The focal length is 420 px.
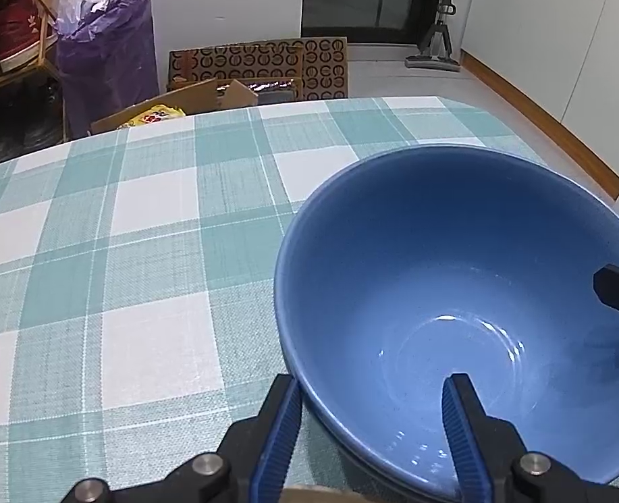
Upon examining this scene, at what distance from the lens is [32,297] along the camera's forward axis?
0.265 metres

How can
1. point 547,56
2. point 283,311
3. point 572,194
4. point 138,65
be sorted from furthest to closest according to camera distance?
1. point 547,56
2. point 138,65
3. point 572,194
4. point 283,311

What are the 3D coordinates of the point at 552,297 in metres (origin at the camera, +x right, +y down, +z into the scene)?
(0.129, 0.024, 0.194)

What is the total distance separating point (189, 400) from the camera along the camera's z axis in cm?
21.6

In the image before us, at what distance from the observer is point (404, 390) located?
19.2cm

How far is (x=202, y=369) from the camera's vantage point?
0.754ft

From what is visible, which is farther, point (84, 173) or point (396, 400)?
point (84, 173)

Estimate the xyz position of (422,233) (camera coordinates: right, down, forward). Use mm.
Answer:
(60, -10, 213)

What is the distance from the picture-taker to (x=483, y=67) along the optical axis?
65.80 inches

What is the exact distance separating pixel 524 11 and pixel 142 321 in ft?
5.718

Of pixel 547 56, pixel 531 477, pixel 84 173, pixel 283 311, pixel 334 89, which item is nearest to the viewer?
pixel 531 477

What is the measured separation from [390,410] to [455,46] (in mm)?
2049

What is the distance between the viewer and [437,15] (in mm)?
1621

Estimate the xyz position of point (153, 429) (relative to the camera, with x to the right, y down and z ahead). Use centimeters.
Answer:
(-8.9, 9.5, 20.2)

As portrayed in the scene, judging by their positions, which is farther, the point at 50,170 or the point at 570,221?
the point at 50,170

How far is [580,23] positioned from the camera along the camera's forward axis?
1.051 m

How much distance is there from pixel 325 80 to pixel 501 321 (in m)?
1.032

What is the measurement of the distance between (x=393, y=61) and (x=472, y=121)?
5.144 ft

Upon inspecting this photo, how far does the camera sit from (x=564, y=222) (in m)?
0.187

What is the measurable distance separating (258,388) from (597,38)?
1466 millimetres

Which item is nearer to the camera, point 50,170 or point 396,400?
point 396,400

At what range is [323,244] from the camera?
179mm

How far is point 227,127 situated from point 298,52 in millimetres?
747
